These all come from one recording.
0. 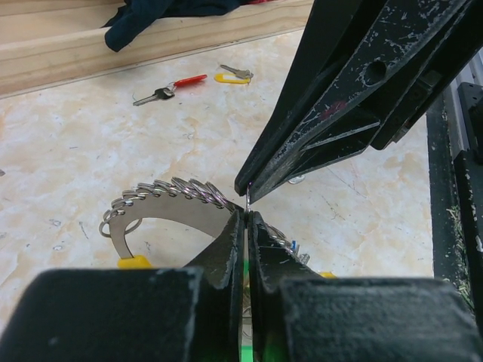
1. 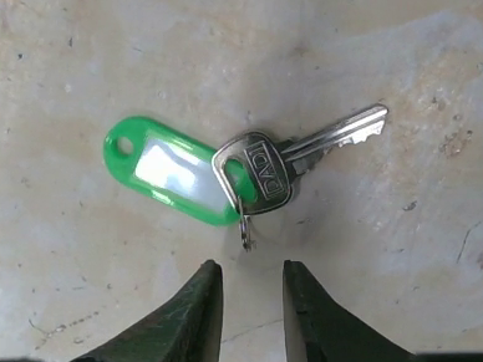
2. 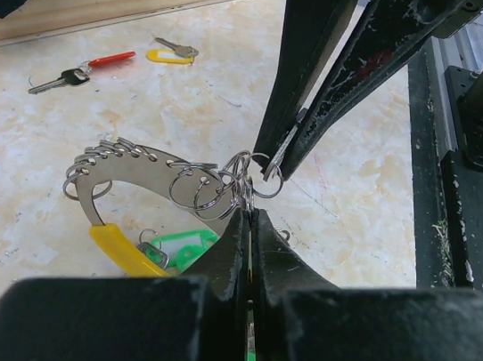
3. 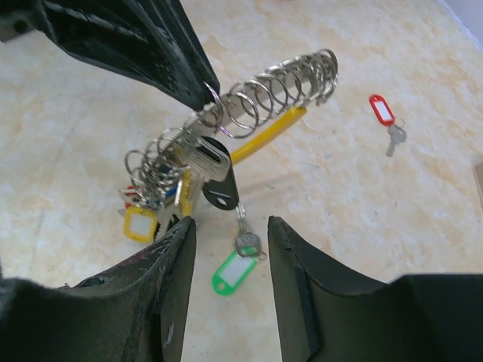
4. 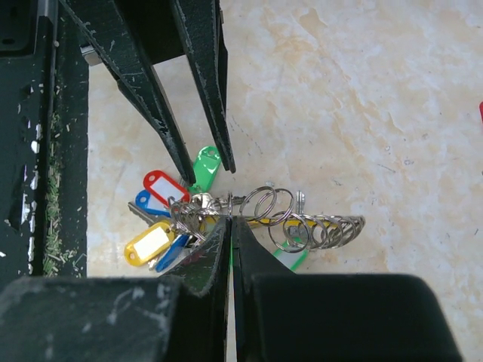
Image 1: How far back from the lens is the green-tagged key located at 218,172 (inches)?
5.9
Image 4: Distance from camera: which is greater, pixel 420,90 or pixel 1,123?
pixel 420,90
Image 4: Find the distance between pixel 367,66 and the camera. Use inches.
12.8
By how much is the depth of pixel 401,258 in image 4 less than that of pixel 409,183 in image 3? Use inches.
3.3
